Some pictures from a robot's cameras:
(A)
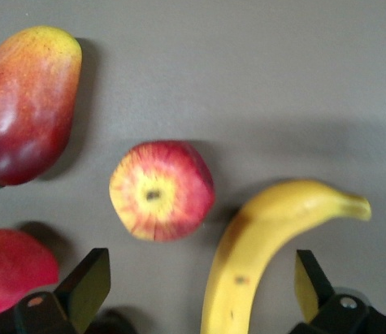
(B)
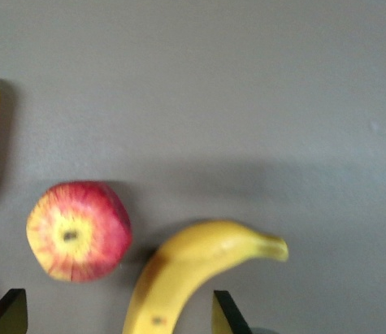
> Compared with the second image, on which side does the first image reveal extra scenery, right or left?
left
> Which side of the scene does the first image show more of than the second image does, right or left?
left
